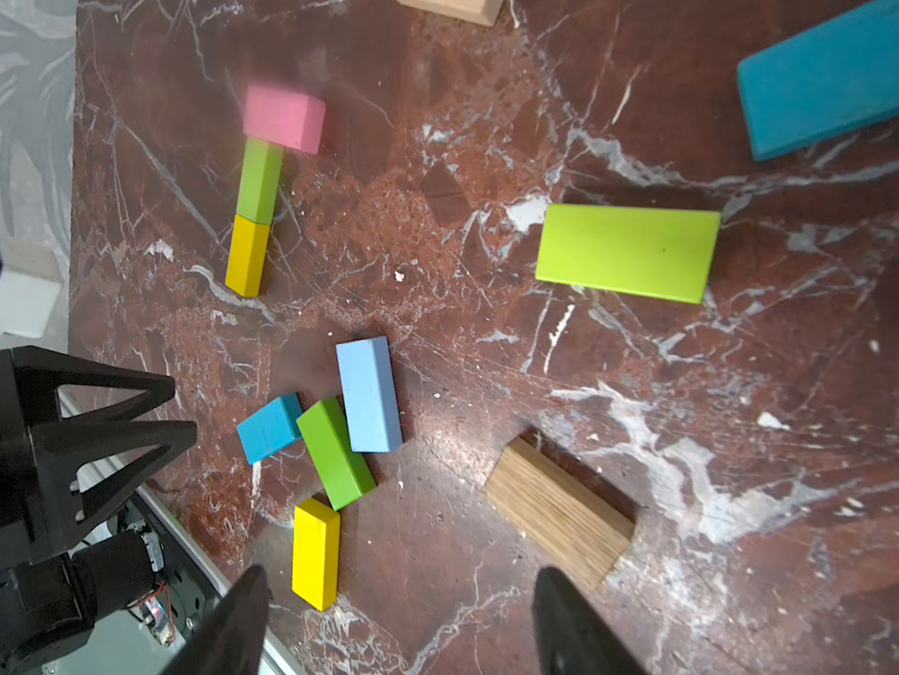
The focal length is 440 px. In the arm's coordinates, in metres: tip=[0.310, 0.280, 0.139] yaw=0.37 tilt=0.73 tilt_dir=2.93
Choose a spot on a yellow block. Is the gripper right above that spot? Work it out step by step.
Yellow block: pixel (248, 257)
Going straight down, the gripper lands at: (573, 431)
Offset right in the picture ≈ -0.219 m
Offset up in the picture ≈ 0.081 m
Picture right, in the arm's axes = (cos(yaw), sin(yaw)) = (cos(0.37), sin(0.37)) = (0.932, 0.362)
Picture up, in the arm's axes = (-sin(yaw), cos(yaw)) = (-0.362, 0.932)
Move = offset right × picture right + offset up × picture up = -0.219 × (0.932, 0.362) + 0.081 × (-0.362, 0.932) = (-0.233, -0.004) m
Goal = tip + move = (0.310, 0.280) + (-0.233, -0.004) = (0.077, 0.276) m
Length of the move = √((-0.233)² + (-0.004)²) = 0.233 m
Lined up (within 0.02 m)? 0.233 ≥ 0.02, so no
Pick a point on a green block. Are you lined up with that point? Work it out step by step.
Green block: pixel (260, 180)
Going straight down, the gripper lands at: (573, 431)
Offset right in the picture ≈ -0.203 m
Offset up in the picture ≈ 0.127 m
Picture right, in the arm's axes = (cos(yaw), sin(yaw)) = (cos(0.37), sin(0.37)) = (0.932, 0.362)
Picture up, in the arm's axes = (-sin(yaw), cos(yaw)) = (-0.362, 0.932)
Move = offset right × picture right + offset up × picture up = -0.203 × (0.932, 0.362) + 0.127 × (-0.362, 0.932) = (-0.235, 0.045) m
Goal = tip + move = (0.310, 0.280) + (-0.235, 0.045) = (0.075, 0.325) m
Length of the move = √((-0.235)² + 0.045²) = 0.239 m
Lined up (within 0.02 m)? 0.239 ≥ 0.02, so no
